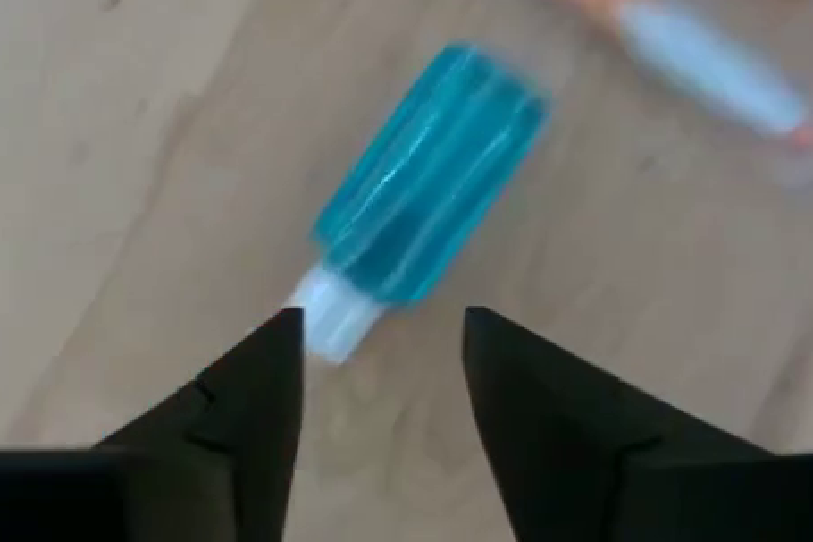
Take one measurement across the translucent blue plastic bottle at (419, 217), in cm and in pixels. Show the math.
True size ~ 3.5 cm
Endpoints: (353, 170), (459, 246)
Size in pixels = sqrt((459 - 353)**2 + (246 - 170)**2) = 130 px
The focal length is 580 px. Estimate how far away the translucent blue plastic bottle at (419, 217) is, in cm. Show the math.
Distance = focal length * true size / size in pixels = 580 * 3.5 / 130 = 15.6 cm
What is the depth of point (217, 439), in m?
0.060
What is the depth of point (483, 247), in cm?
16.9
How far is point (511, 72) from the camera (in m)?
0.169
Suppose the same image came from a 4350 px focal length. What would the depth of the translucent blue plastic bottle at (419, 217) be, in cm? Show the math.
Distance = focal length * true size / size in pixels = 4350 * 3.5 / 130 = 117.1 cm
